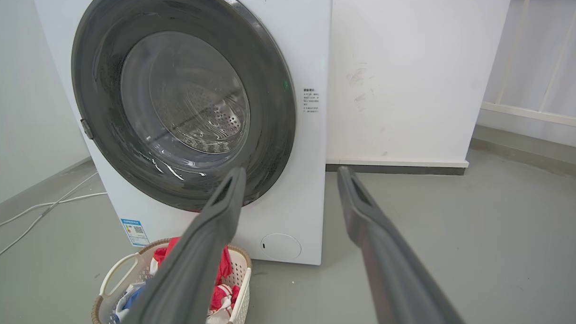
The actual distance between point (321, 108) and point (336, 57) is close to 61 centimetres.
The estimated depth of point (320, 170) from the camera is 52 centimetres.
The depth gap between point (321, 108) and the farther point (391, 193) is 55 centimetres.
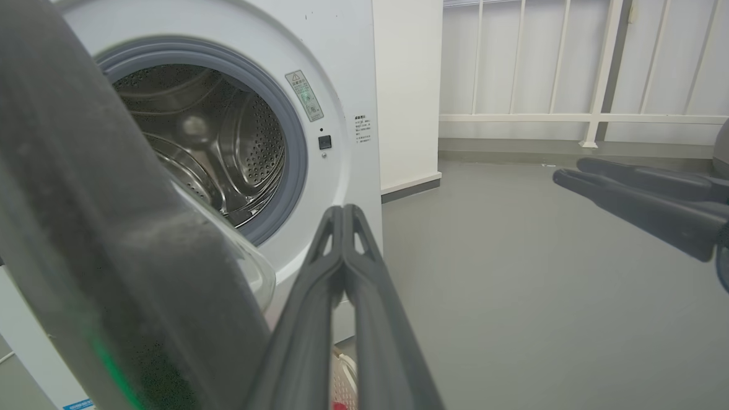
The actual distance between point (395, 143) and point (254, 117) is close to 64 centimetres.
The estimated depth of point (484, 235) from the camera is 109 centimetres.
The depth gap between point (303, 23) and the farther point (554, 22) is 117 centimetres.
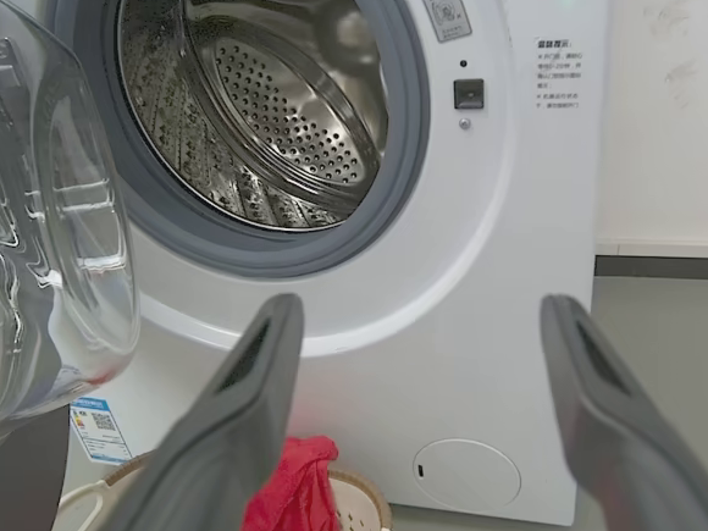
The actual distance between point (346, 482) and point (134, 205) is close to 33 centimetres.
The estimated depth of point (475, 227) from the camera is 49 centimetres.
